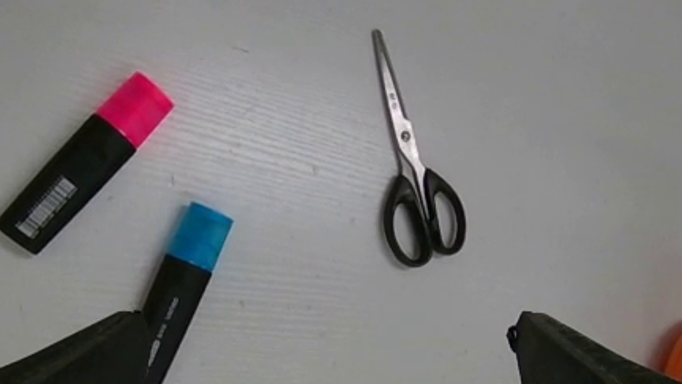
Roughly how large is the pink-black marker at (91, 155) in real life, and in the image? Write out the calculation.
Physical size ≈ 10.2 cm
Opposite edges: (14, 239), (156, 87)
Size in pixels = √((156 - 14)² + (239 - 87)²) = 208 px
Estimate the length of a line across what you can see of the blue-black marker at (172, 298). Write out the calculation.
Physical size ≈ 2.5 cm
Opposite edges: (151, 290), (196, 309)
Size in pixels = √((196 - 151)² + (309 - 290)²) = 49 px
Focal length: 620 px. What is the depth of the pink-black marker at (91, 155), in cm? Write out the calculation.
Depth = focal length · physical size / size in pixels = 620 · 10.2 / 208 = 30.4 cm
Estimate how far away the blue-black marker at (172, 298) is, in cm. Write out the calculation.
Depth = focal length · physical size / size in pixels = 620 · 2.5 / 49 = 31.6 cm
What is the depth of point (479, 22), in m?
0.448
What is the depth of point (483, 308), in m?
0.451
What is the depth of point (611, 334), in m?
0.524
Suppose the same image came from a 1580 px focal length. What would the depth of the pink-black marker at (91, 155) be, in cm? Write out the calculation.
Depth = focal length · physical size / size in pixels = 1580 · 10.2 / 208 = 77.5 cm
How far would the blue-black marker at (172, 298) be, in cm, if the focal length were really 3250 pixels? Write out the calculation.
Depth = focal length · physical size / size in pixels = 3250 · 2.5 / 49 = 165.8 cm
